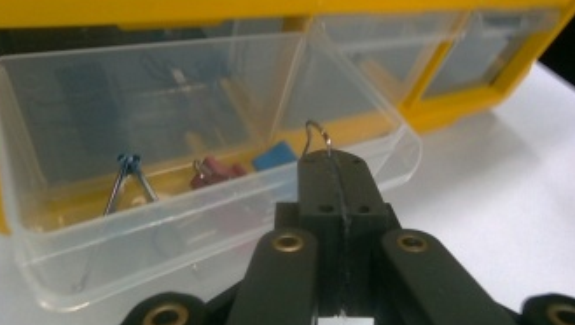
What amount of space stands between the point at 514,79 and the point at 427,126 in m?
0.104

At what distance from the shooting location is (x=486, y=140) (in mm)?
330

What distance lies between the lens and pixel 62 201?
0.179 metres

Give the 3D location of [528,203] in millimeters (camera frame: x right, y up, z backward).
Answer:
(185, -31, -287)

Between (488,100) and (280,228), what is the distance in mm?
321

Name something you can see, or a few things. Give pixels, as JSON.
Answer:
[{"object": "wire clip", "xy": [317, 135]}, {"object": "open drawer", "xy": [184, 203]}]

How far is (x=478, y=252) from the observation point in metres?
0.242

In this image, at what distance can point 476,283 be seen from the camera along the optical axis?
2.42 inches

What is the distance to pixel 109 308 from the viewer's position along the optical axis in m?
0.166

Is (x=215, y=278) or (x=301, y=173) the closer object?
(x=301, y=173)

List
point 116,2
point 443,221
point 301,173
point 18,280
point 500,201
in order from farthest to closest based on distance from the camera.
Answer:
point 500,201 > point 443,221 > point 18,280 > point 116,2 > point 301,173

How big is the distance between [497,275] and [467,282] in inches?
8.10

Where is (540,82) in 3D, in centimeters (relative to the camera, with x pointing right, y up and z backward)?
(29.6, 9.3, -43.5)

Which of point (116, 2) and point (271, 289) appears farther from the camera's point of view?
point (116, 2)

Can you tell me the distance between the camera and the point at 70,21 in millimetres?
116

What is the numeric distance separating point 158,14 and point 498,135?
0.319 m

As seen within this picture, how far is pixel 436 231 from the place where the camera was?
245 mm

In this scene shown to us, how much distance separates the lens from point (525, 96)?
1.325 ft
